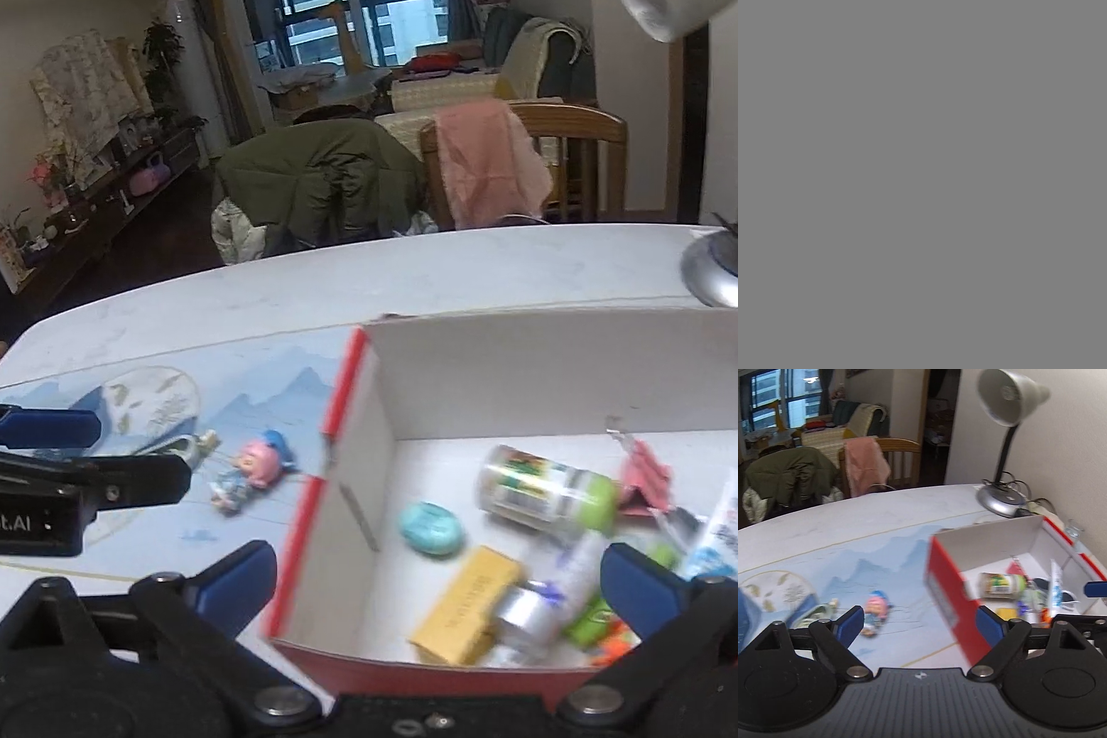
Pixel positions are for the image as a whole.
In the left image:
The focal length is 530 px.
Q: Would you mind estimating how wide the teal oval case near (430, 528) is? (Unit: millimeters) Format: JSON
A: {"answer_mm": 45}
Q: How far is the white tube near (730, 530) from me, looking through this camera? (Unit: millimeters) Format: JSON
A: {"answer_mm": 248}
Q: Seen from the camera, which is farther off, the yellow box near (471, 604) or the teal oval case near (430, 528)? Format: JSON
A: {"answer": "teal oval case"}
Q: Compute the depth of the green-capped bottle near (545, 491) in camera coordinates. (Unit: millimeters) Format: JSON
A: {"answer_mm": 301}
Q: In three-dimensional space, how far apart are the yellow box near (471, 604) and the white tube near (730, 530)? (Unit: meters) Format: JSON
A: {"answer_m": 0.145}
